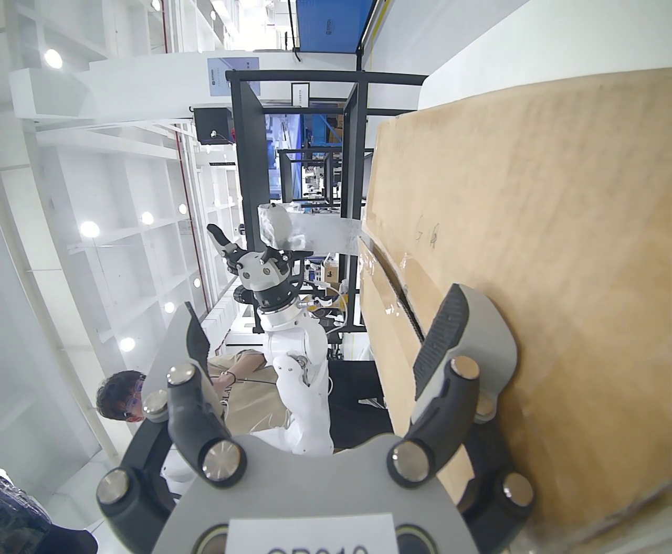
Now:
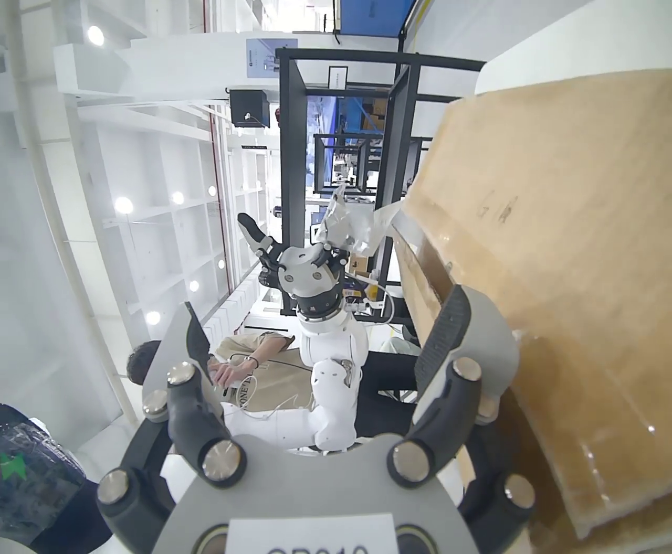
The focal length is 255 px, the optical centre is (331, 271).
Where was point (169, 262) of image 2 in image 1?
[141, 285]
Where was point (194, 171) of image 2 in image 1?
[163, 190]
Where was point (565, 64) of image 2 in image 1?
[483, 77]
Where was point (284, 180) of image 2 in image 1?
[245, 195]
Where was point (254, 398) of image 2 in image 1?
[229, 421]
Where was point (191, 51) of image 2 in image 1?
[153, 71]
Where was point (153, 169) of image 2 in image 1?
[118, 190]
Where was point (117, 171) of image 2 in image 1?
[81, 195]
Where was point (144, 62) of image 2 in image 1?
[104, 83]
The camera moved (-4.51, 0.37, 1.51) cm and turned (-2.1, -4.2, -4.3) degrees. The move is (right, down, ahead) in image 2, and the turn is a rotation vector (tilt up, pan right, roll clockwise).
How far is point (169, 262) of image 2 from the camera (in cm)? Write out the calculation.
In image 1: (141, 285)
Lens distortion: small
Corrected for the turn = (141, 285) rotated by (2.1, 4.2, 4.3) degrees = (169, 262)
Parallax in x = 169 - 169 = 0 px, too small to triangulate
Depth ≈ 409.2 cm
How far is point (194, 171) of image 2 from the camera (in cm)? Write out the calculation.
In image 1: (163, 190)
Lens distortion: small
Corrected for the turn = (163, 190) rotated by (2.1, 4.2, 4.3) degrees = (193, 172)
Parallax in x = 193 - 194 = -1 px, too small to triangulate
Depth ≈ 451.2 cm
